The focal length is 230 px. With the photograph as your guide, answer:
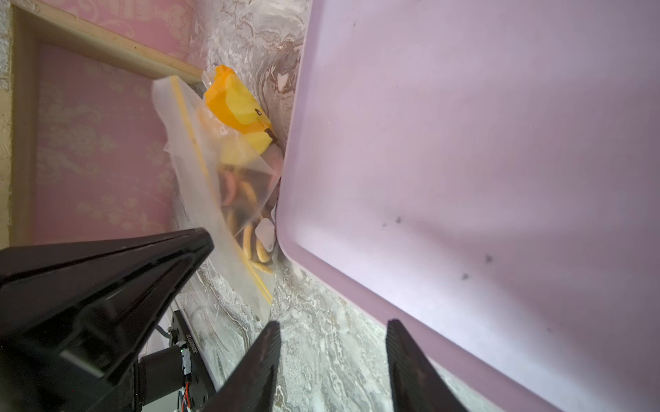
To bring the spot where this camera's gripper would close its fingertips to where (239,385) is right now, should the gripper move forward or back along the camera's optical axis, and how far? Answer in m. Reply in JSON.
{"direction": "back", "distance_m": 0.031}

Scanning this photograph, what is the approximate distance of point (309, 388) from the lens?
0.204m

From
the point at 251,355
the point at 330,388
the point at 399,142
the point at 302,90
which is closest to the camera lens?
the point at 251,355

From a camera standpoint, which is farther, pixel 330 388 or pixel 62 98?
pixel 62 98

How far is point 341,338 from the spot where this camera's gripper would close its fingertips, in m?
0.099

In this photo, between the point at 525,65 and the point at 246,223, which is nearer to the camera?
the point at 525,65

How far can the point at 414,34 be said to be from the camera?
0.146 metres

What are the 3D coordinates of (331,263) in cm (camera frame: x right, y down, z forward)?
(0.1, 4.7, 18.7)

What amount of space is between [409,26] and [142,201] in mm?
647

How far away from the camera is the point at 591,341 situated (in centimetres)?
9.1

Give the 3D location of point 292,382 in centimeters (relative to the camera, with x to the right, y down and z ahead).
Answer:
(-3.6, 16.0, 22.0)

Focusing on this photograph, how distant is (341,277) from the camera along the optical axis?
0.176m

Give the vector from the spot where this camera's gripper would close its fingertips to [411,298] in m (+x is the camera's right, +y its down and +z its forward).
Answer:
(0.049, 0.004, 0.046)

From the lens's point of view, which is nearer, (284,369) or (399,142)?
(399,142)

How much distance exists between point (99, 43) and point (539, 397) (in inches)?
22.37

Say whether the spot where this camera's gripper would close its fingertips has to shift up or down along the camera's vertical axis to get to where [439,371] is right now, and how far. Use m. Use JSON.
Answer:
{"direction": "down", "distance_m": 0.039}

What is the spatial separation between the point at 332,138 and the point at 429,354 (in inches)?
5.96

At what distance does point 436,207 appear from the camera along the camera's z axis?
13.4cm

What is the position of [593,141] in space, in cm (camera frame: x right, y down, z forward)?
(10.6, -2.3, 9.3)

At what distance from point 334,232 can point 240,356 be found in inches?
8.75

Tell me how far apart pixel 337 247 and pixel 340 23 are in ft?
0.560

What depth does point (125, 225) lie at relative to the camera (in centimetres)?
53.8

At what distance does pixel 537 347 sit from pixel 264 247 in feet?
0.621

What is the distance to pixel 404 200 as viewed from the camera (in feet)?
0.482

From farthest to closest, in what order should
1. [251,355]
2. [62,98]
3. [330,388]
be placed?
[62,98]
[330,388]
[251,355]

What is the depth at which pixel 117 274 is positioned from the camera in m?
0.104

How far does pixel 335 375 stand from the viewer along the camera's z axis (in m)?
0.184
